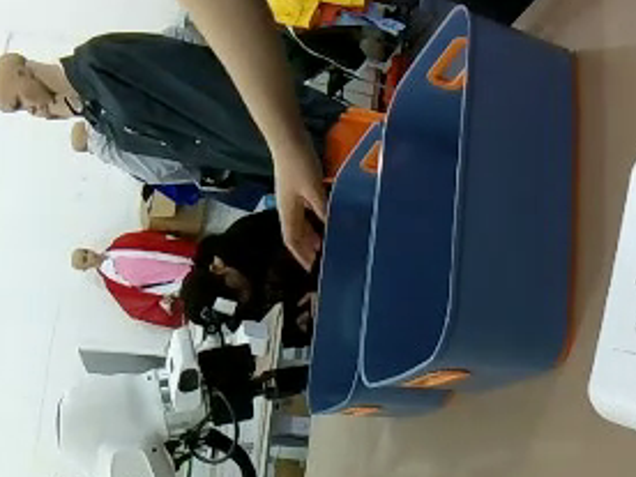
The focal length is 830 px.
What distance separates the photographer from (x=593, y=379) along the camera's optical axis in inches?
15.06

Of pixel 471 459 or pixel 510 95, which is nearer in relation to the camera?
pixel 510 95

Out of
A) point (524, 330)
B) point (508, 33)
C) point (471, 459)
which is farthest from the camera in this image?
point (471, 459)

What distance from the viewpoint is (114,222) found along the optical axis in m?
5.201

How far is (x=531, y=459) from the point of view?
0.571 metres

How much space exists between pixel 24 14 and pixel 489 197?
4916 mm

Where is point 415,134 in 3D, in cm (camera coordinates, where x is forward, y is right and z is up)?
(76.9, 9.0, 9.7)

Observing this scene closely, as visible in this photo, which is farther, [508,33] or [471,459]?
[471,459]

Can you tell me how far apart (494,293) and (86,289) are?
15.549ft

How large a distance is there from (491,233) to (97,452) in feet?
1.811

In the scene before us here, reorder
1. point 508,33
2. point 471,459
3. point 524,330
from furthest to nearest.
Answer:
point 471,459 → point 508,33 → point 524,330

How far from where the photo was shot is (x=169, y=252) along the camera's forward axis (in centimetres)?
545.6

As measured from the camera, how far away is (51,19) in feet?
16.168

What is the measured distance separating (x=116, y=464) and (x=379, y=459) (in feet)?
0.960

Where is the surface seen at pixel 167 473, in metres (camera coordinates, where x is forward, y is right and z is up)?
(0.900, -0.170, -0.260)

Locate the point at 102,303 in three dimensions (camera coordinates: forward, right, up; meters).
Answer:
(5.050, -1.331, -0.377)

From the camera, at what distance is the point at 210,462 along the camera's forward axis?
100.4 centimetres

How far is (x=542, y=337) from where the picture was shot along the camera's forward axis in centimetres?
54.6

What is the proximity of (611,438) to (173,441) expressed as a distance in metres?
0.587

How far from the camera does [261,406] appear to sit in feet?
6.962

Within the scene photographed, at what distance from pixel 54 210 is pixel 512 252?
15.808ft

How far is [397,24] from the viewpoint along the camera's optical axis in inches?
164.04
